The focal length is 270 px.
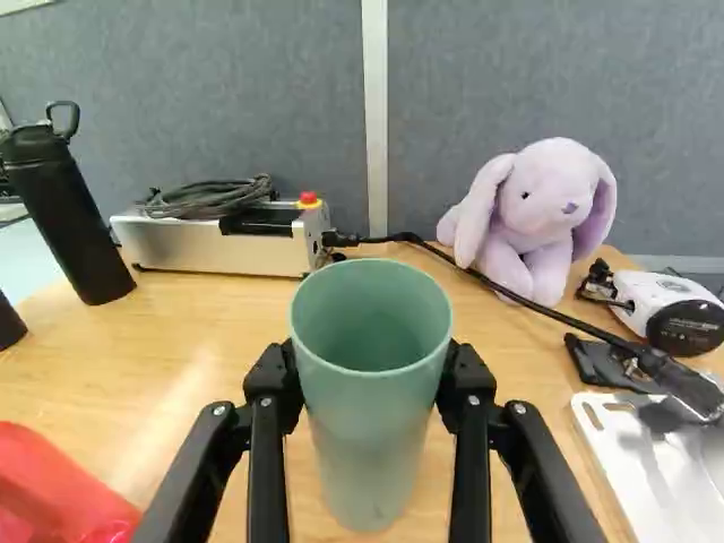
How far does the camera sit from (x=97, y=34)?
44.5 centimetres

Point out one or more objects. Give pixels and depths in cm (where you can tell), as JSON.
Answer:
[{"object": "light wood-topped table", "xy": [205, 341], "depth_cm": 33.0}, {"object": "silver metal box", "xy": [198, 248], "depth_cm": 42.8}, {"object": "coiled dark cable", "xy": [216, 198]}, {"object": "silver metal tray", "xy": [668, 476], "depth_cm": 18.6}]

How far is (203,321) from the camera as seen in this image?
36.0 centimetres

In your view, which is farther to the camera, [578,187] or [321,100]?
[321,100]

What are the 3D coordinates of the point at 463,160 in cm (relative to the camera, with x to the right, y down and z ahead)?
(17.4, -23.7, 51.7)

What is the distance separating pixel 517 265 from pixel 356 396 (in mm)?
351

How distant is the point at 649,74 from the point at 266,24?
63.6cm

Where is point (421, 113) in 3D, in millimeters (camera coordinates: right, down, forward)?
(87, -304, 481)

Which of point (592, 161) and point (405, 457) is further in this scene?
point (592, 161)

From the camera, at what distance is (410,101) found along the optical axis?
1.550ft

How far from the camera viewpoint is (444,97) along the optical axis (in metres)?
0.466

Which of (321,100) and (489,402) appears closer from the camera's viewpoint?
(489,402)

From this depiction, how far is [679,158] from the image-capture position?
0.483 metres

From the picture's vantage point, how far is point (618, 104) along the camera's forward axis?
1.475ft

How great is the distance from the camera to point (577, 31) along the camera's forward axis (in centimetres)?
40.3

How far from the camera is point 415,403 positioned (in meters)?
0.110

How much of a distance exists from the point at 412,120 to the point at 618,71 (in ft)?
1.119

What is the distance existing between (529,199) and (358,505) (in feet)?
1.109
